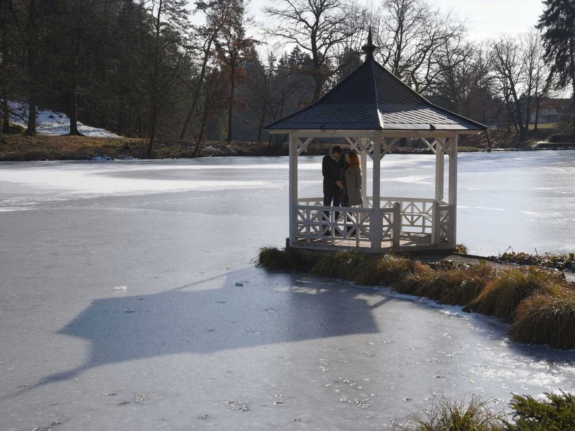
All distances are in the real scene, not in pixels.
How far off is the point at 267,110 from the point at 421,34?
13.3 m

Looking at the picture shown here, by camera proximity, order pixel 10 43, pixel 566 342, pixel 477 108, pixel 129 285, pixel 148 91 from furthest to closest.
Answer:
1. pixel 477 108
2. pixel 148 91
3. pixel 10 43
4. pixel 129 285
5. pixel 566 342

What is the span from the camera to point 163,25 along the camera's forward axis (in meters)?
48.0

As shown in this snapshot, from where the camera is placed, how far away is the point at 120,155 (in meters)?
39.3

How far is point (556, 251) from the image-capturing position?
11368 mm

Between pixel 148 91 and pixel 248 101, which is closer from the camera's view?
pixel 148 91

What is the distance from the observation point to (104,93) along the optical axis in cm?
4631

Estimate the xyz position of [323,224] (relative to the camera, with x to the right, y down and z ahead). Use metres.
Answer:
(0.59, 0.14, 11.19)

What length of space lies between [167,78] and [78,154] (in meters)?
9.30

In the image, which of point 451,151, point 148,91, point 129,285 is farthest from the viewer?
point 148,91

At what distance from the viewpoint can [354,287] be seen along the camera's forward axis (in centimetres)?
968

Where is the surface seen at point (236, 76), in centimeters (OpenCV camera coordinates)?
(-361, -978, 4786)

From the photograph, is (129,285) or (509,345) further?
(129,285)

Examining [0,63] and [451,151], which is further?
[0,63]

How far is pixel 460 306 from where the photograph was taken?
8490 millimetres

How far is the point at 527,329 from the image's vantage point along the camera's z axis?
6.92m

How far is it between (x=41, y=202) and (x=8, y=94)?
24173 mm

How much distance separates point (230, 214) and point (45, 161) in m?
21.3

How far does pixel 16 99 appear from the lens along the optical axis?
136 ft

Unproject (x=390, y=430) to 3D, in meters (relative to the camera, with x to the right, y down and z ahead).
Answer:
(0.72, 1.49, 4.73)

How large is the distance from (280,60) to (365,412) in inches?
2363

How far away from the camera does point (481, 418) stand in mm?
4625

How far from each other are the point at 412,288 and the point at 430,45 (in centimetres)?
4389
